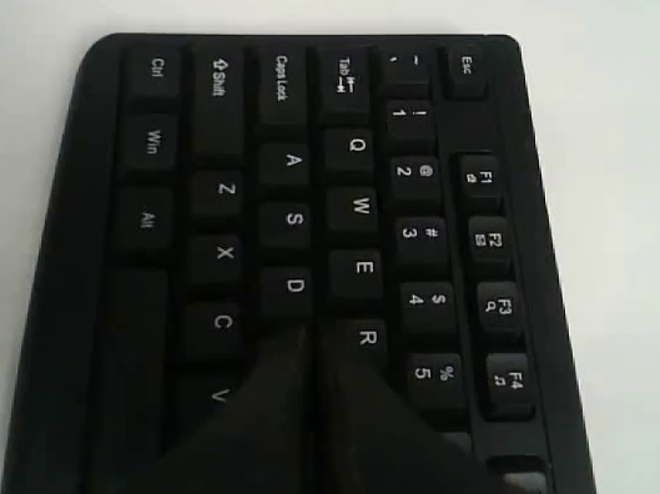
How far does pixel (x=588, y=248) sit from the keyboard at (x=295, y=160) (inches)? 3.8 inches.
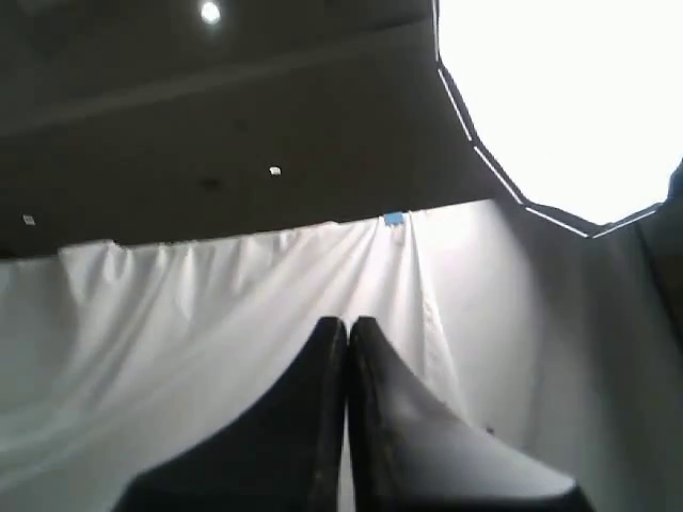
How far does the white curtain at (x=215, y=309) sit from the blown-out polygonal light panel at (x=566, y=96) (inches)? 35.0 inches.
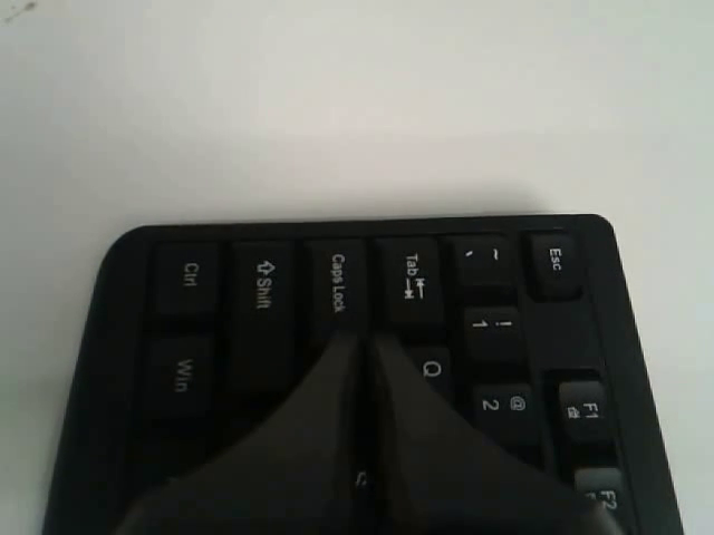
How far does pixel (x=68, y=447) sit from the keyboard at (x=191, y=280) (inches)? 1.8 inches.
